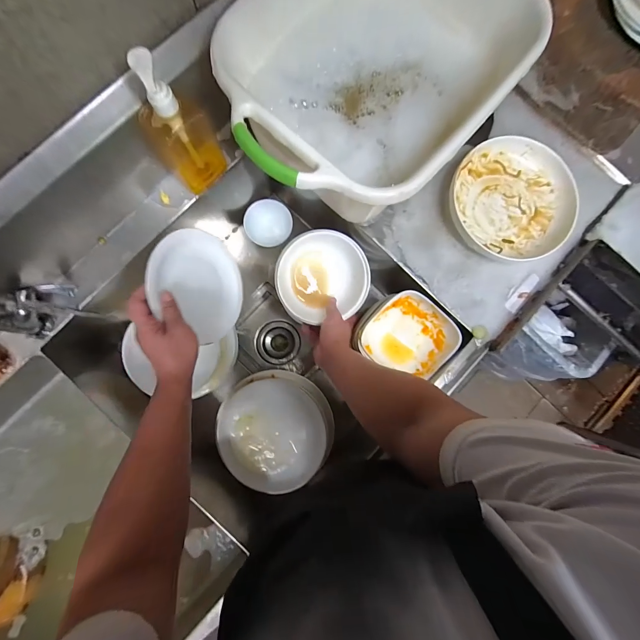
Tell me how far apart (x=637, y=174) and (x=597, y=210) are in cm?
11.5

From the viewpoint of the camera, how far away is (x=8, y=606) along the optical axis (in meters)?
0.57

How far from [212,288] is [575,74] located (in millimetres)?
820

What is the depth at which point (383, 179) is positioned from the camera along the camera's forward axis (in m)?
0.47

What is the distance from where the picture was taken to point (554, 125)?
587mm

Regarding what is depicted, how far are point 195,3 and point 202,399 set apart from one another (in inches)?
25.95

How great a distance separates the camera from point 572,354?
852 mm

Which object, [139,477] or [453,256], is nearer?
[139,477]

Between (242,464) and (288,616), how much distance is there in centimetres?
47.5

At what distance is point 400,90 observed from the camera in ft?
1.61

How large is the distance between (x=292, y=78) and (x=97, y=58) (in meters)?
0.26

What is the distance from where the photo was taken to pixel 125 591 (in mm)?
294

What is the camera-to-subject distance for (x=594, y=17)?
1.990ft

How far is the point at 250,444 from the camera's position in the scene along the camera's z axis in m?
0.66

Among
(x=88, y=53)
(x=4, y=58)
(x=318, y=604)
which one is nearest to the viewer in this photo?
(x=318, y=604)

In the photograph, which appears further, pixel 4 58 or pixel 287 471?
pixel 287 471

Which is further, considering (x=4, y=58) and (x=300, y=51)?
(x=300, y=51)

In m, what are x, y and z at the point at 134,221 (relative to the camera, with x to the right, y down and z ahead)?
(-0.333, -0.177, 0.547)

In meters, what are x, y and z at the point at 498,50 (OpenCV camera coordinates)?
(0.268, -0.405, 0.458)

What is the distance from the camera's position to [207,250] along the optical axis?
540 millimetres

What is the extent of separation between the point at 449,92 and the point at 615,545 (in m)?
0.58

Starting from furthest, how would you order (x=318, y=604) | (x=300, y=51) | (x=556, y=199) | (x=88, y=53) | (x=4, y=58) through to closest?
(x=556, y=199) → (x=300, y=51) → (x=88, y=53) → (x=4, y=58) → (x=318, y=604)

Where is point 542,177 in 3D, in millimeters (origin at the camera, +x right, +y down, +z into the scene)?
(419, -269, 575)
